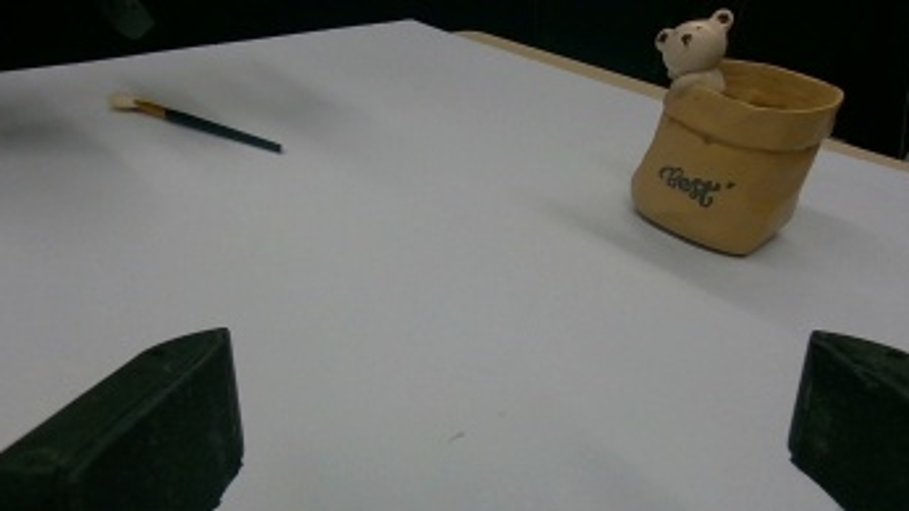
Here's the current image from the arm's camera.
Looking at this picture, how long is the tan sack-shaped holder? (Unit: cm) 10 centimeters
What would you say the width of the tan sack-shaped holder is? (Unit: cm) 7 centimeters
i need the depth for the makeup brush
(Unit: cm) 43 centimeters
